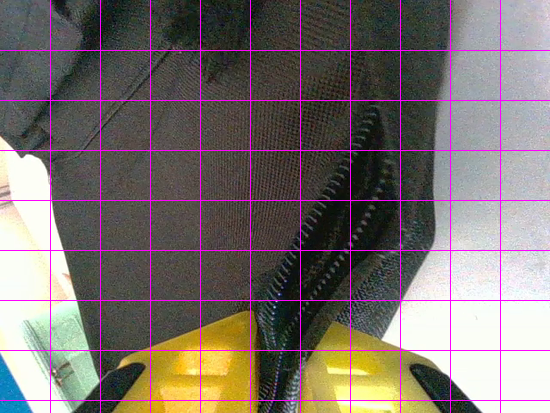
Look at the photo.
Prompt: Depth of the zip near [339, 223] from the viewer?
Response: Approximately 8.3 cm.

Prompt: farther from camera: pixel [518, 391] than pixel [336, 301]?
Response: Yes.

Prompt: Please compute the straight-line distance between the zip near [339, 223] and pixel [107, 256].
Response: Approximately 19.1 cm.

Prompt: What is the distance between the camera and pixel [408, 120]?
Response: Approximately 8.4 cm.

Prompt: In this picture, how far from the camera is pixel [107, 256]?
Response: Approximately 22.3 cm.

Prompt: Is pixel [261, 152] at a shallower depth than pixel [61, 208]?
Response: Yes.

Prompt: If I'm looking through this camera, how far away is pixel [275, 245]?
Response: Approximately 12.5 cm.

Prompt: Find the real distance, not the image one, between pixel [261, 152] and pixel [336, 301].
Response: Approximately 6.2 cm.

